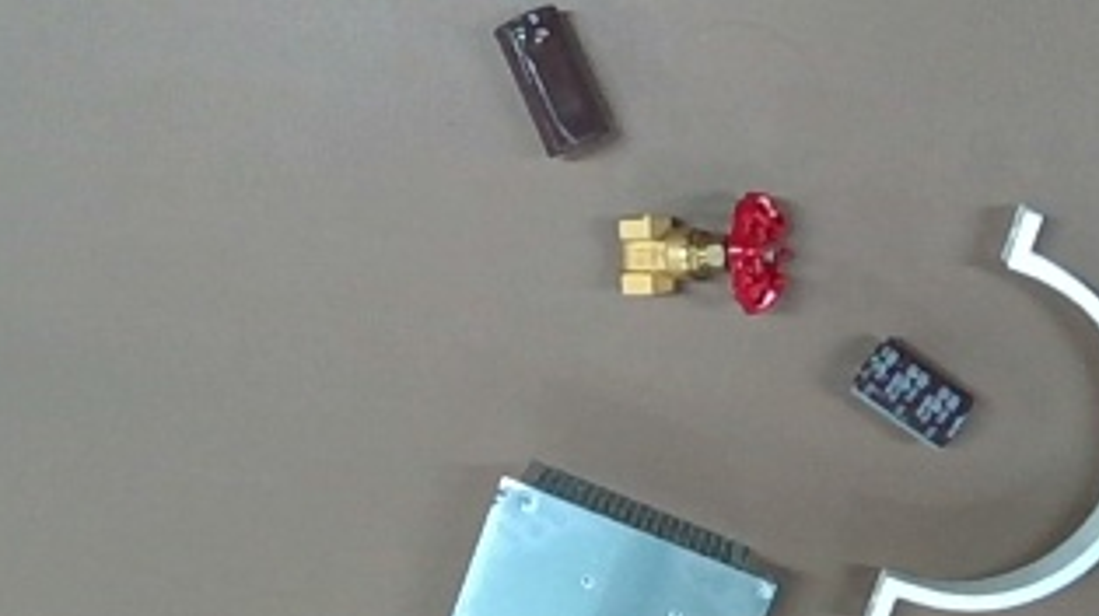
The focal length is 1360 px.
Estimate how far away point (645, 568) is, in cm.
59.6
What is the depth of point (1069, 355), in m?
0.60
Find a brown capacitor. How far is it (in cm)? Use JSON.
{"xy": [540, 40], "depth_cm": 58.9}
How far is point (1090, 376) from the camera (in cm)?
60.2
